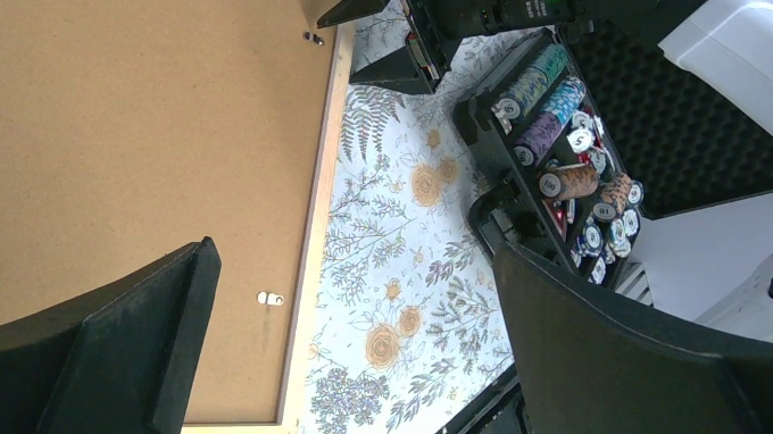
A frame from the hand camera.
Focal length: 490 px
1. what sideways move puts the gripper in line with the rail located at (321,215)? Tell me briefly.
Probably 0.033 metres left.
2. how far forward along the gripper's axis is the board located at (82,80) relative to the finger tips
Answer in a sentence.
It's 0.184 metres.
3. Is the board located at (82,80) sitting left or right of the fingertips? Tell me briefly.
Hmm, left.
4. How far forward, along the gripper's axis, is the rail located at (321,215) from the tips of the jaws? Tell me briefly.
0.174 metres in the pointing direction.
